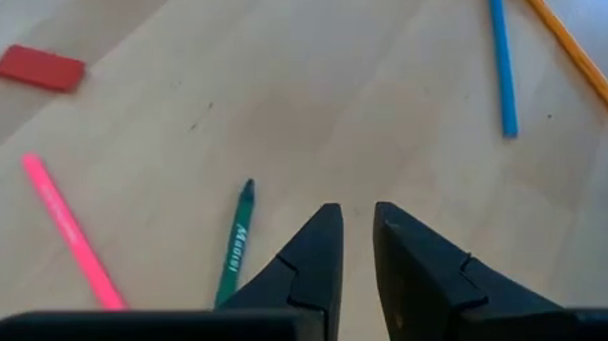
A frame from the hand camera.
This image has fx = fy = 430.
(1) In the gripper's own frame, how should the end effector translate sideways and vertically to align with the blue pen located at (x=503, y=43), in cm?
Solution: 11.9 cm to the right; 2.6 cm up
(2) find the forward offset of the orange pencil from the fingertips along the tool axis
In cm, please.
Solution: Approx. 21.4 cm
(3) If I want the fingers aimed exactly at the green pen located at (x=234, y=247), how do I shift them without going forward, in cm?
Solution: 4.9 cm to the left; 5.9 cm down
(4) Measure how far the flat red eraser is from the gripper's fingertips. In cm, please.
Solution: Approx. 22.6 cm
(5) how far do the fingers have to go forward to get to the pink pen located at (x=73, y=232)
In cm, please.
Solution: Approx. 8.3 cm
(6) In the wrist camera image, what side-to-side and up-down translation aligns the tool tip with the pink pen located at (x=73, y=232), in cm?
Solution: 12.6 cm to the left; 5.1 cm down
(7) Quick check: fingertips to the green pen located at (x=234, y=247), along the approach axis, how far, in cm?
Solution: Approx. 8.4 cm
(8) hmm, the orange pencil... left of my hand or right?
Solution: Right
